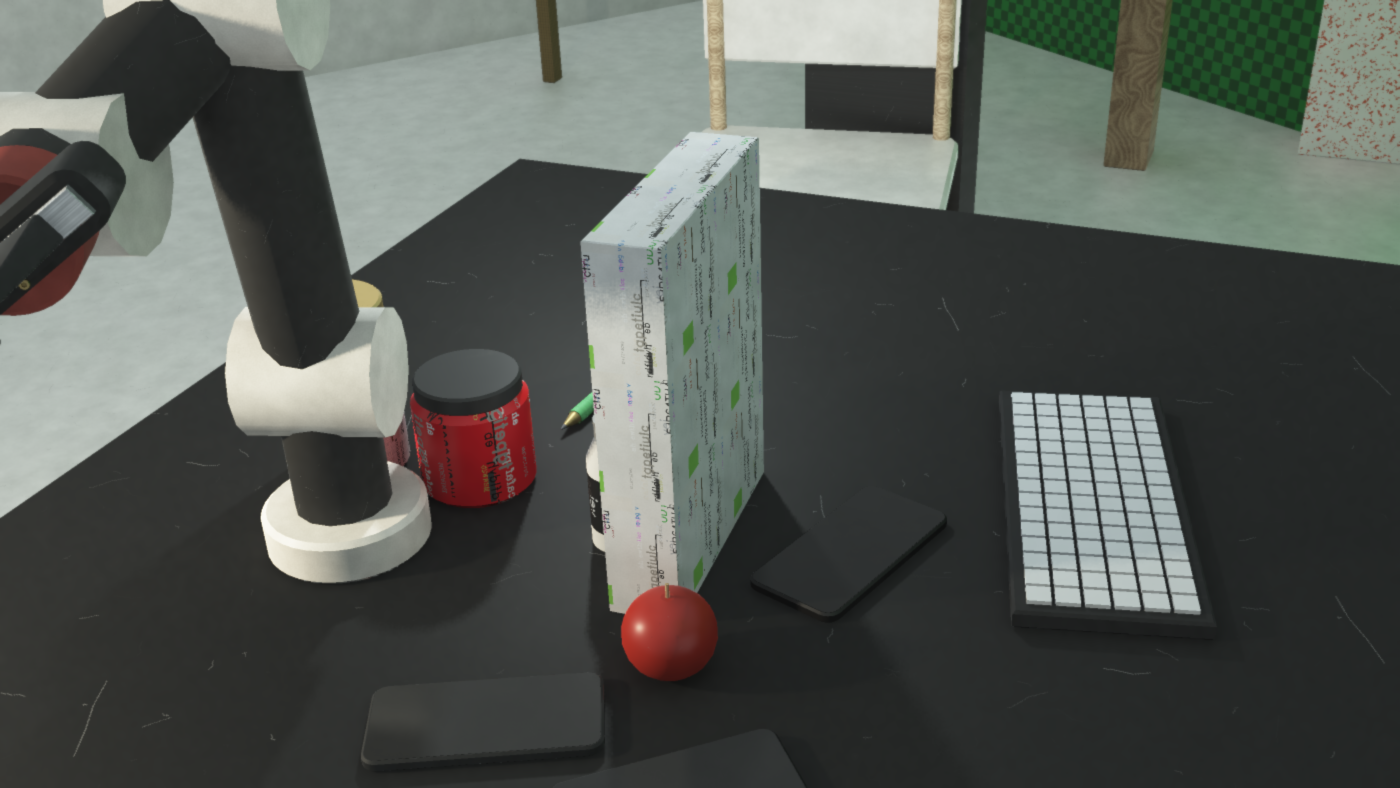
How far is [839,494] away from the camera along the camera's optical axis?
3.669 ft

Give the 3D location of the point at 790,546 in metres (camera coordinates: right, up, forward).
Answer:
(0.065, -0.109, 1.047)

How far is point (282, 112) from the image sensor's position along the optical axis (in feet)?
2.853

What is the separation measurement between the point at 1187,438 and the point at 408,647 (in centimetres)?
63.1

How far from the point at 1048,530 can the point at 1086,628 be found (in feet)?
0.324

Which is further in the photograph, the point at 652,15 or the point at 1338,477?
the point at 652,15

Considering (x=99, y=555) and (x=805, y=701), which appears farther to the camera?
(x=99, y=555)

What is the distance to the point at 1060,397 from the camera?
3.944 ft

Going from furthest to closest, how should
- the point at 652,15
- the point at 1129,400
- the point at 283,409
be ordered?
the point at 652,15
the point at 1129,400
the point at 283,409

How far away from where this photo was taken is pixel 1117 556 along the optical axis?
101.0 centimetres

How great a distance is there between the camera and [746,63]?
4403mm

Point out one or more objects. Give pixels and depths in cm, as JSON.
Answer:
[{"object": "box", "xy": [677, 362], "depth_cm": 90.8}]

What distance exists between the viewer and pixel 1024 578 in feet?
3.266

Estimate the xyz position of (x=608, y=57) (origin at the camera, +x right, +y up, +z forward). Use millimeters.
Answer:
(-282, 1036, 4506)

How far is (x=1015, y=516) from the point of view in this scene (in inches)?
41.74

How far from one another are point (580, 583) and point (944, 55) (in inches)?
61.61

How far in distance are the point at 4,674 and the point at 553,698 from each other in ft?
1.217

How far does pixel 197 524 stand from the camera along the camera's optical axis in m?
1.112
